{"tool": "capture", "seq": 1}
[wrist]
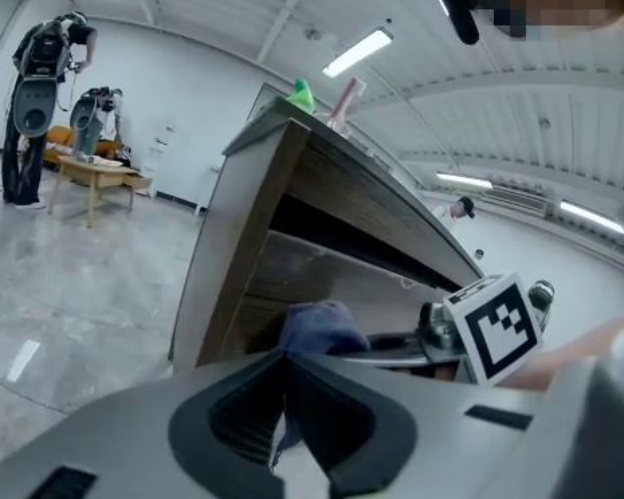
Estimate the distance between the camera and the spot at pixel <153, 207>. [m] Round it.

2.1 metres

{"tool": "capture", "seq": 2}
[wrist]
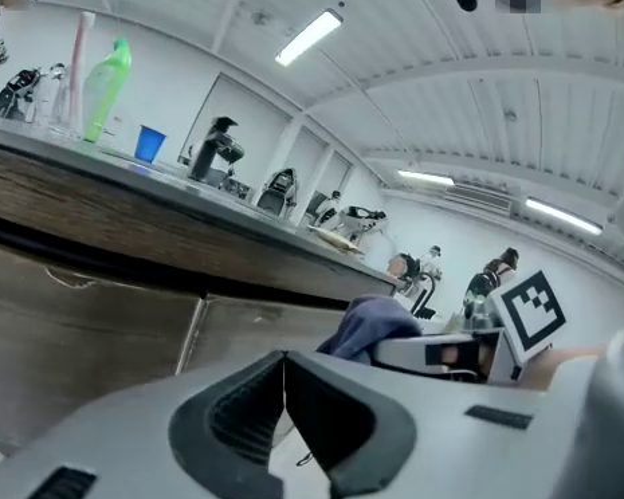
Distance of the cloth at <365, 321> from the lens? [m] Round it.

0.2 metres

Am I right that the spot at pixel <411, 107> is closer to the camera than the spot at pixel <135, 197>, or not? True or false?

false

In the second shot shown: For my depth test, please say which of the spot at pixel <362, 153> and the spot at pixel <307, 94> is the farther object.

the spot at pixel <362, 153>

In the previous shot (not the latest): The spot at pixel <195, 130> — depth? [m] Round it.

2.6 metres

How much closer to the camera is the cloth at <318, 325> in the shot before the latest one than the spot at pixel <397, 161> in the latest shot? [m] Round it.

3.6 metres

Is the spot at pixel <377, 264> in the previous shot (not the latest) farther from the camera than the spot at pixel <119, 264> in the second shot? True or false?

true

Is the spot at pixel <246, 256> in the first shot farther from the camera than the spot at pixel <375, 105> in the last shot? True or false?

false

